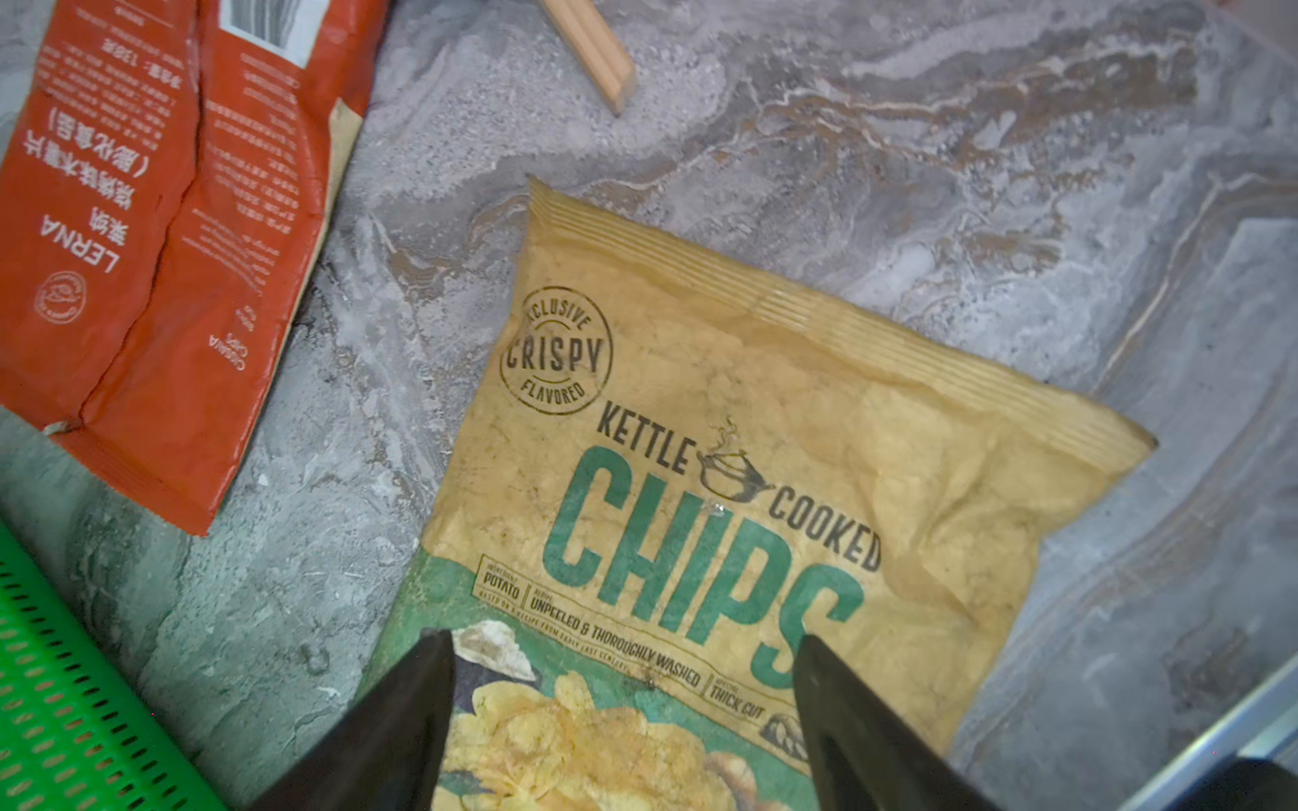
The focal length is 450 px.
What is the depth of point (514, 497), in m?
0.183
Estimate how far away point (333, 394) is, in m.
0.216
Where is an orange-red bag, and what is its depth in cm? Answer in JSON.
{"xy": [159, 243], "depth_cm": 22.5}
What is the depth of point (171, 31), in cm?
21.7
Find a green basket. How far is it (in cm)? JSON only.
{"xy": [88, 753], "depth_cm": 19.6}
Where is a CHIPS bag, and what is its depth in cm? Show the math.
Pixel: (737, 471)
Edges: (444, 478), (978, 685)
Size in pixels = √((978 − 444)² + (685 − 478)²) = 573 px
True size ≈ 21.0 cm
Distance from the camera = focal length × true size ÷ size in pixels = 450 × 21.0 ÷ 573 = 16.5 cm
